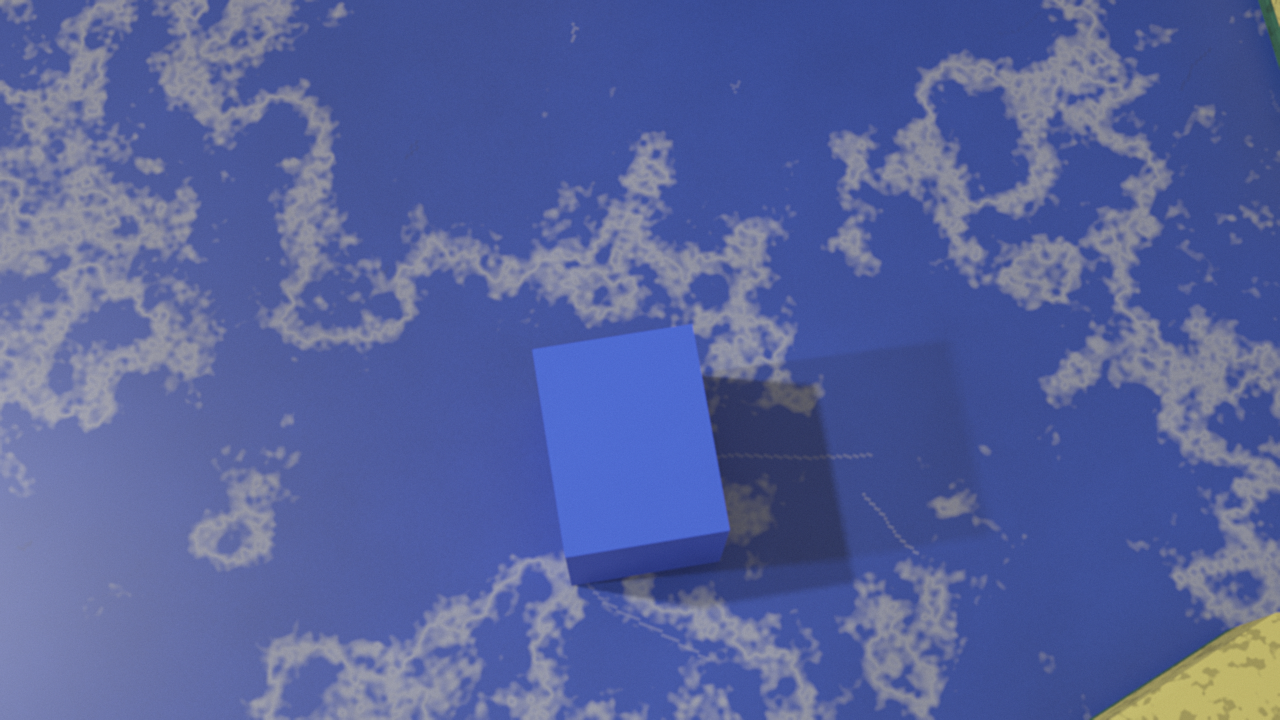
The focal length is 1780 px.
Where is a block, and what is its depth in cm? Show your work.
Position in the image: (631, 454)
Edge pixels: (551, 467), (712, 440)
Size in pixels = √((712 - 551)² + (467 - 440)²) = 163 px
True size ≈ 3.5 cm
Depth = focal length · true size / size in pixels = 1780 · 3.5 / 163 = 38.2 cm
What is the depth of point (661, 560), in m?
0.400
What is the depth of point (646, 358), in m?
0.384
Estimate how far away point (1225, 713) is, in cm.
37.5
